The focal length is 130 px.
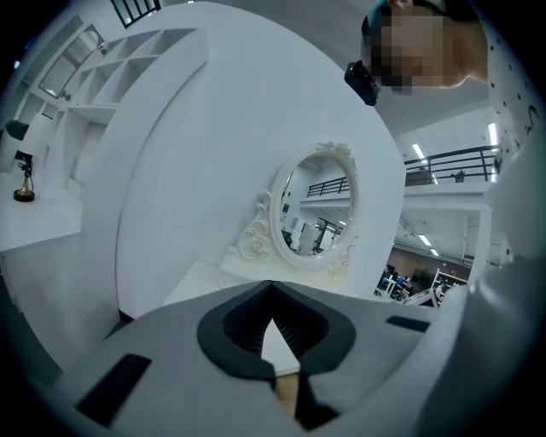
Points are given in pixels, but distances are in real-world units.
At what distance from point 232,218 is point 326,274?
58.9 centimetres

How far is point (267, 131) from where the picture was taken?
1.881ft

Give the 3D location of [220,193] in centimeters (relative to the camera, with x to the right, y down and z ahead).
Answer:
(-23.4, -11.7, 55.9)

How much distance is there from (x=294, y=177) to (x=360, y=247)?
0.635 metres

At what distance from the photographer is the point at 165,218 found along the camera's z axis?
513mm

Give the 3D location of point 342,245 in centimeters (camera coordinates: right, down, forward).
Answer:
(40.7, 15.3, 68.4)

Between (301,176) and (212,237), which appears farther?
(301,176)

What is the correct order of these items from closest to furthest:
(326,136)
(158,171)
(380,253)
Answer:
(158,171) → (326,136) → (380,253)

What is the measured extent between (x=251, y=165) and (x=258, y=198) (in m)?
0.162

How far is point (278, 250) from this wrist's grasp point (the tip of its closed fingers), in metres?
0.486

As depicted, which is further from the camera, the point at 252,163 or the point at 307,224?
the point at 307,224

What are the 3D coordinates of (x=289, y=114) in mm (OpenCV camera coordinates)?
(96, -566, 586)

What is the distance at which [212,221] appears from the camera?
0.561 meters

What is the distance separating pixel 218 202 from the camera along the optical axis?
561mm

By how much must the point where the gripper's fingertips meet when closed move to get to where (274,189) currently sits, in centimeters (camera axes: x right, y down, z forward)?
(0.2, -18.1, 44.8)

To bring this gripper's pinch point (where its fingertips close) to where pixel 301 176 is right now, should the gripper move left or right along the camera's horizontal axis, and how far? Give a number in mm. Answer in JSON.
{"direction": "right", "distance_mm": 141}

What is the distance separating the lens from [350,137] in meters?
0.677

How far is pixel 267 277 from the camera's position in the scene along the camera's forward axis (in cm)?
48.7

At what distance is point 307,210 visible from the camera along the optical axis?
649mm

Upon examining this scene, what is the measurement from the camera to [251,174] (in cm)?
57.8

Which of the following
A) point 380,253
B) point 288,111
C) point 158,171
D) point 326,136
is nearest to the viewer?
point 158,171

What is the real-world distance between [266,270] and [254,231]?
7.13 inches

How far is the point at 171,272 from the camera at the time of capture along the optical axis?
20.91 inches

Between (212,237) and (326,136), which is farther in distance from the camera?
(326,136)

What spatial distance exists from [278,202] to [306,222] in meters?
0.194

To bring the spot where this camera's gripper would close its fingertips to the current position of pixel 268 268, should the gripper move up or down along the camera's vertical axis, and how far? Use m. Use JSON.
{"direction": "down", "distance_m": 0.176}

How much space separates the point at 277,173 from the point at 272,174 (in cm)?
3.0
